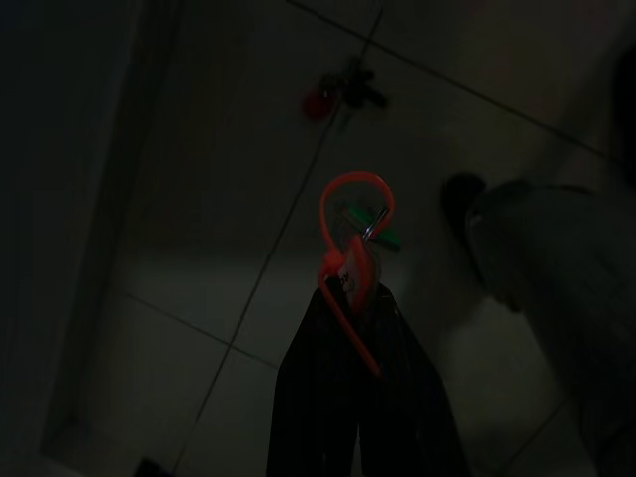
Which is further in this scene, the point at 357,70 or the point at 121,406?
the point at 121,406

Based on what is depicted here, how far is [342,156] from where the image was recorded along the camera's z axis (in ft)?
2.08

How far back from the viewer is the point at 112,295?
82.7 centimetres

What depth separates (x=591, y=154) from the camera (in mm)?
582

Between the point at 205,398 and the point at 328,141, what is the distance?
63.1cm

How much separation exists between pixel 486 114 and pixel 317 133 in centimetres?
25.6

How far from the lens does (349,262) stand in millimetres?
83

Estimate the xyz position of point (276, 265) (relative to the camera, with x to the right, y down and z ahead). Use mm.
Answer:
(-77, 47, 722)

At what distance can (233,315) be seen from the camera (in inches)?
31.04

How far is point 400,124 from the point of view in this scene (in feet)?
2.02

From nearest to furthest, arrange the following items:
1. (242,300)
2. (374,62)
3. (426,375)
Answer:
(426,375), (374,62), (242,300)

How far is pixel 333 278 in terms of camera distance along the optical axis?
0.09 m

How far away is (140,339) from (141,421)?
0.737 feet

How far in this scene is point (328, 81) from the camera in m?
0.60

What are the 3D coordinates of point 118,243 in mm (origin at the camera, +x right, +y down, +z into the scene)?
(-393, 8, 773)

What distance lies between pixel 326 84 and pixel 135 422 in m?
0.86

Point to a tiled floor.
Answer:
[200,298]

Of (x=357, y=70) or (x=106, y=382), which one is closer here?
(x=357, y=70)

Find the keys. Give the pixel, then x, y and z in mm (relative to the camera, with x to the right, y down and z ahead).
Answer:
(361, 253), at (8, 3, 81)
